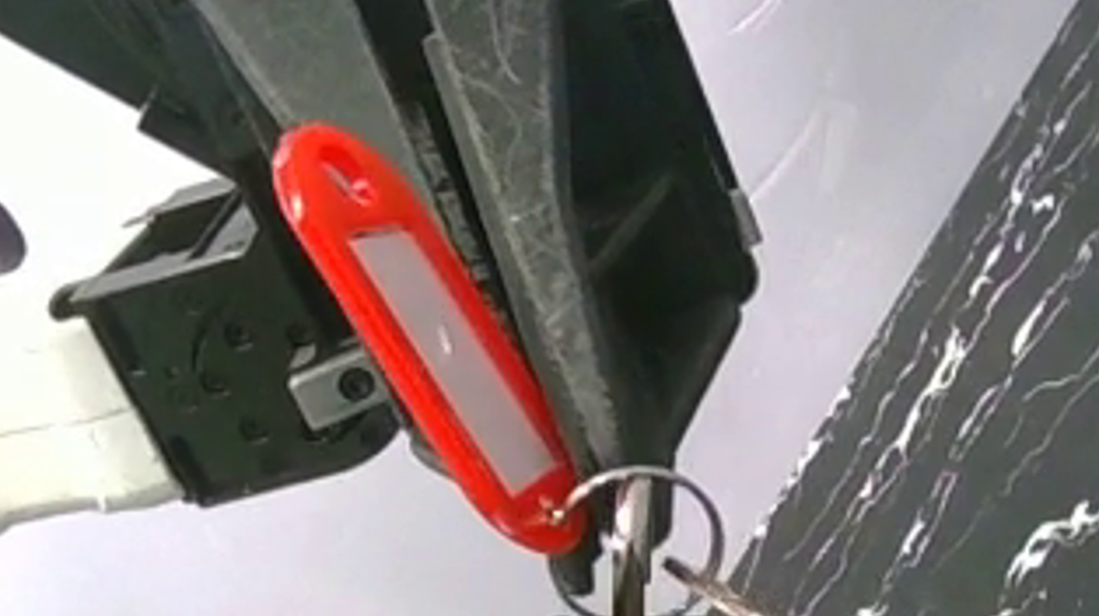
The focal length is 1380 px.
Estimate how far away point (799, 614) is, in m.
0.64
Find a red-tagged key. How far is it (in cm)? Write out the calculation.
Location: (390, 264)
Opposite edges: (301, 130), (570, 548)
Span in the image = sqrt((570 - 301)**2 + (548 - 130)**2) = 497 px
Actual span ~ 4.8 cm
Depth = focal length * actual span / span in the image = 1380 * 4.8 / 497 = 13.3 cm
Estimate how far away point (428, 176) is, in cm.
16.4
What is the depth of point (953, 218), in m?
0.71
